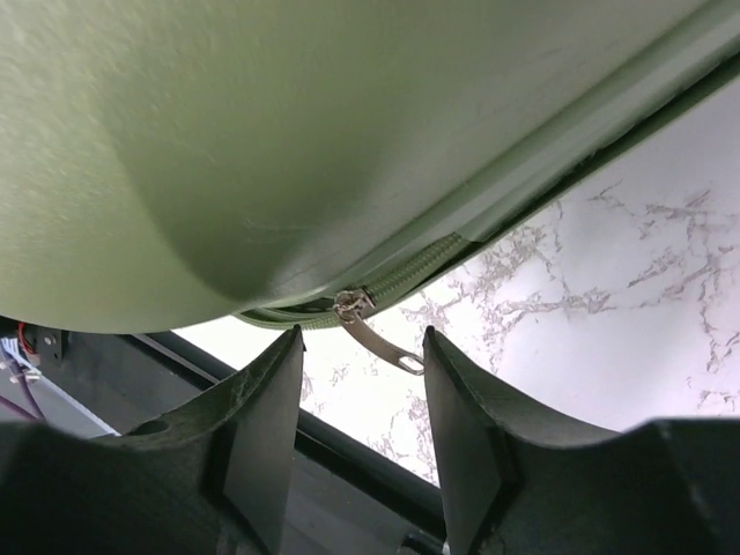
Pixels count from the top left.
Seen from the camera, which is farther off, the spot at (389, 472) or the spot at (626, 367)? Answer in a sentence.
The spot at (389, 472) is the more distant one.

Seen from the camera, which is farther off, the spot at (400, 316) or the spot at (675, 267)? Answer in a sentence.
The spot at (400, 316) is the more distant one.

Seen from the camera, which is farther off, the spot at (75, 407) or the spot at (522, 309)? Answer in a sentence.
The spot at (75, 407) is the more distant one.

